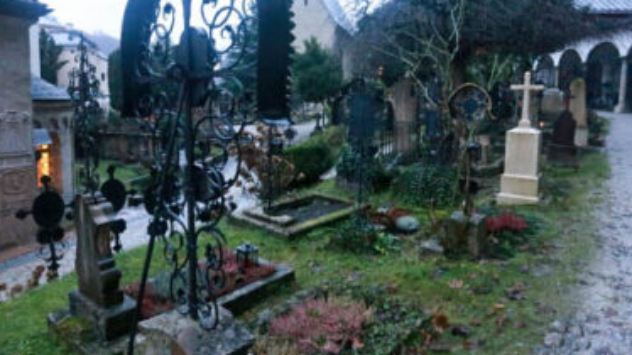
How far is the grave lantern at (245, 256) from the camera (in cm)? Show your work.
Edge pixels: (244, 243), (244, 272)
Real size: about 33.4 cm
Size in the image = 272 - 243 = 29 px
Focal length: about 420 px
Depth = focal length * real size / size in the image = 420 * 33.4 / 29 = 483.7 cm
